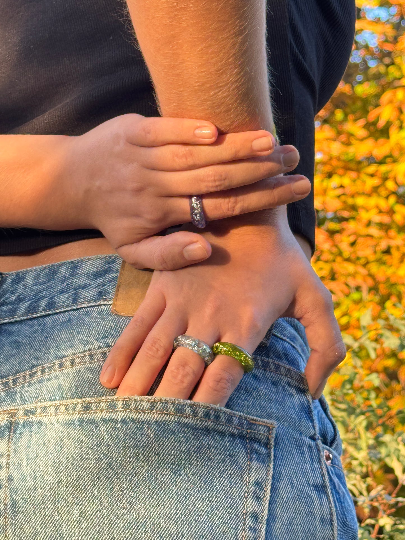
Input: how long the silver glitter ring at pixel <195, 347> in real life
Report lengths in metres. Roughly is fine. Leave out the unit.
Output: 0.02
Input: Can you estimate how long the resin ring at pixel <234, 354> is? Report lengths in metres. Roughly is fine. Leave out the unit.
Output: 0.02
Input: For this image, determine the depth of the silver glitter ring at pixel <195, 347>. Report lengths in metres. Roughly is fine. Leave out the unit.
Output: 0.37
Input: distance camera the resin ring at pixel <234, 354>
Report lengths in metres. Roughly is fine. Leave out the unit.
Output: 0.37
